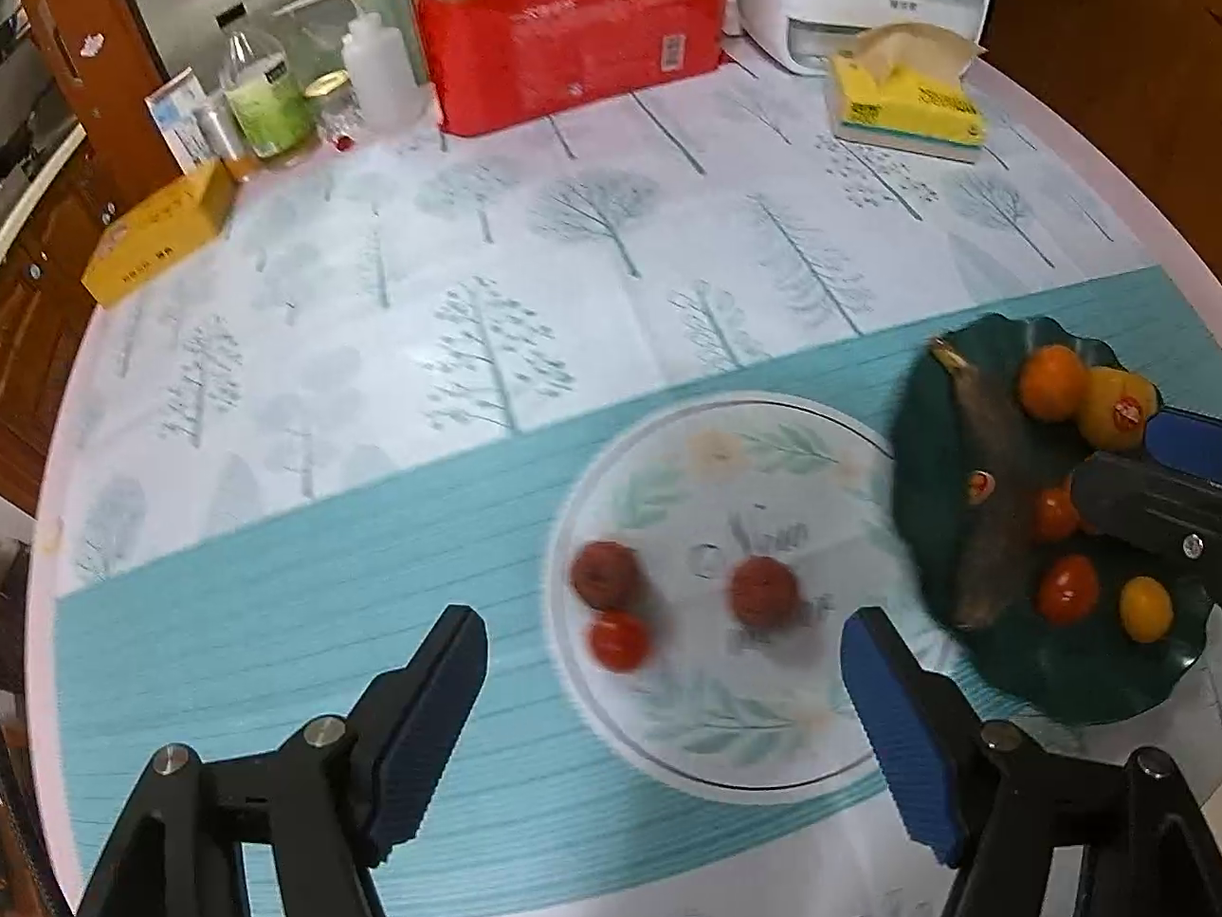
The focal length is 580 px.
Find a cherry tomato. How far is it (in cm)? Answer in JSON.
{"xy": [620, 641], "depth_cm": 22.8}
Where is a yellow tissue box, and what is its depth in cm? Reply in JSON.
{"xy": [907, 99], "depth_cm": 37.8}
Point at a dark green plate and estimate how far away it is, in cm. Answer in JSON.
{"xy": [936, 402], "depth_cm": 27.5}
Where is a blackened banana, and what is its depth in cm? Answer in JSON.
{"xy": [1001, 495], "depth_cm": 23.8}
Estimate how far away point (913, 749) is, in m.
0.072
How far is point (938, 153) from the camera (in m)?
0.413
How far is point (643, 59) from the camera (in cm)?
43.5
